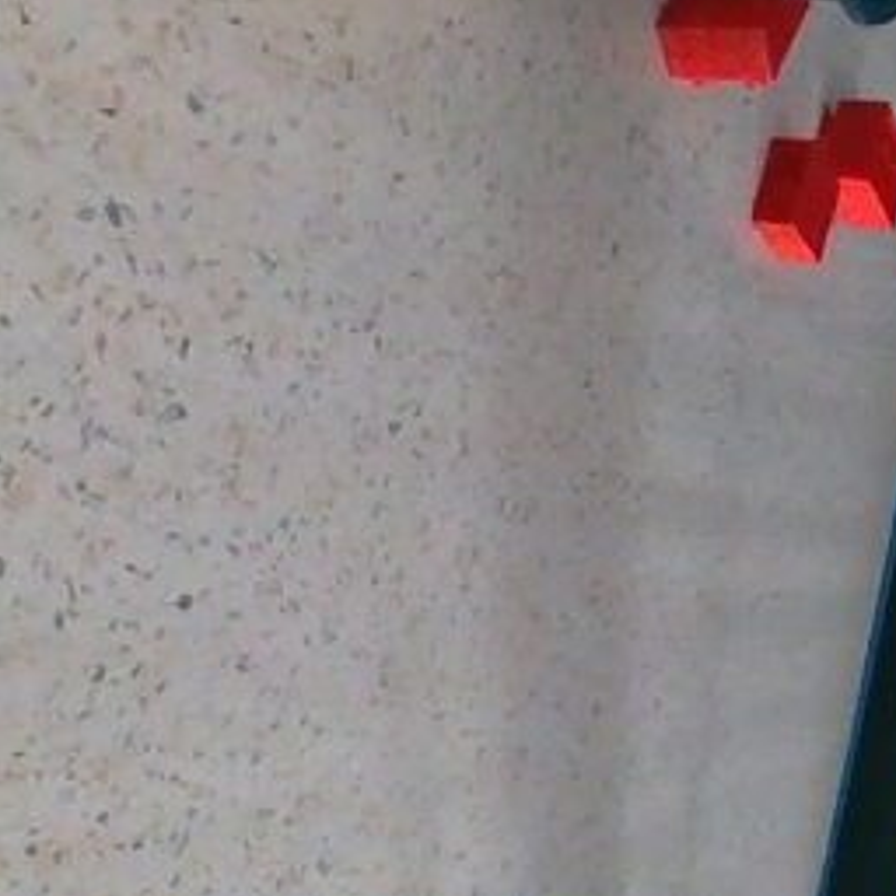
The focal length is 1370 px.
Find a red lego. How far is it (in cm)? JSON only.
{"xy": [719, 36], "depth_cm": 37.3}
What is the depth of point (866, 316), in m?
0.603
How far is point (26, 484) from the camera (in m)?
0.219
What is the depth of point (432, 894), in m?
0.361
